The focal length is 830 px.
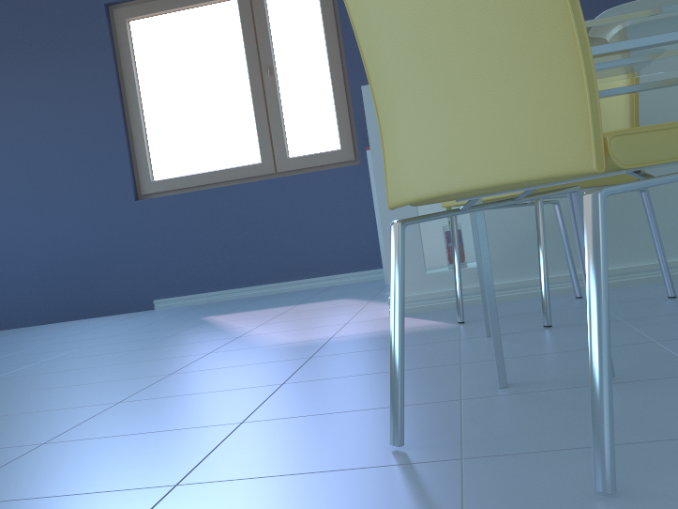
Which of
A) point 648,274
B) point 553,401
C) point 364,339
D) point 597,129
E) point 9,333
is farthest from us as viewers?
point 9,333

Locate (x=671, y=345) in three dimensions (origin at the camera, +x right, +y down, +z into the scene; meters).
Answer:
(0.65, 0.18, 1.64)

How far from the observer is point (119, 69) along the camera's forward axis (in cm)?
536

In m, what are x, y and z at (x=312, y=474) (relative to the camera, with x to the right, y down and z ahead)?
(-0.03, 0.29, 1.08)

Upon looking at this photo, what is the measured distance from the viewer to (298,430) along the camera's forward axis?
1347mm

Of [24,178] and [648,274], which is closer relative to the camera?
[648,274]

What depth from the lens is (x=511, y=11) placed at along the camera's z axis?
0.91m

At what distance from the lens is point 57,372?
2636 mm

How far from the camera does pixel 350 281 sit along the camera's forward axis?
5138mm

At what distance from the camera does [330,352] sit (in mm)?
2206

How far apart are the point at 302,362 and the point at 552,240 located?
3.69 feet

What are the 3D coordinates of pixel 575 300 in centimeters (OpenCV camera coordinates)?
(73, 14, 261)

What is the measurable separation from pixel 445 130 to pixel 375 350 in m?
1.17

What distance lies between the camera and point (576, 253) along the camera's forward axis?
282cm

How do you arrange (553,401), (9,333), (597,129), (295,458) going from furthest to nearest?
1. (9,333)
2. (553,401)
3. (295,458)
4. (597,129)

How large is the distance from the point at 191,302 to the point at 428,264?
2437 millimetres

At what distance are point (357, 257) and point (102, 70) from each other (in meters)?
2.03

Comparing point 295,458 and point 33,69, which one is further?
point 33,69

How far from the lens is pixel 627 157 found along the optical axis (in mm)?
900

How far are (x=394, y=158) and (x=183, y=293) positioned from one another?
14.2ft

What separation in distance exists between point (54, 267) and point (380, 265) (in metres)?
2.15

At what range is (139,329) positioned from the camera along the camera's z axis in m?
3.93
